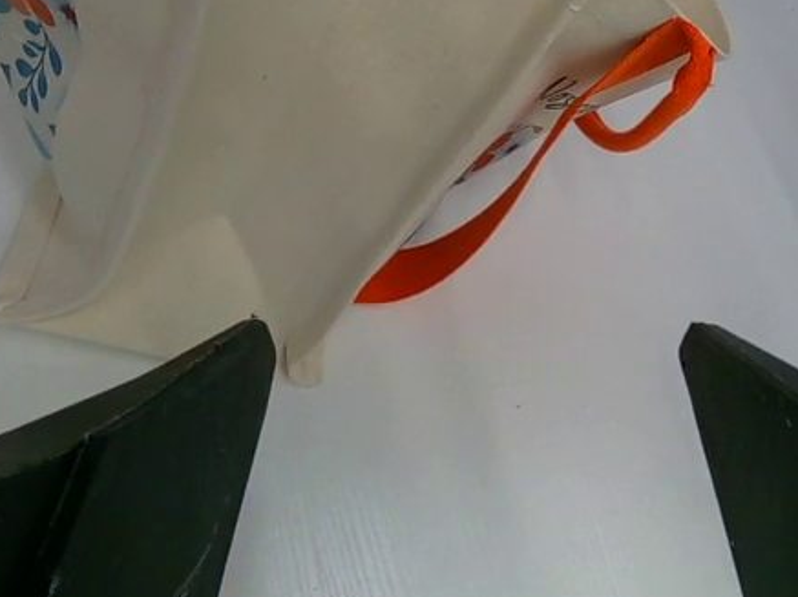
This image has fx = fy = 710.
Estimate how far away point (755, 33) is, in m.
0.66
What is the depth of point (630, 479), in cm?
42.0
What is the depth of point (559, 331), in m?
0.44
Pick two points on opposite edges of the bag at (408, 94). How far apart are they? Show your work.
Real span ≈ 28.0 cm
Edge pixels: (11, 94), (700, 94)
Span in the image = 700 − 11 = 689 px
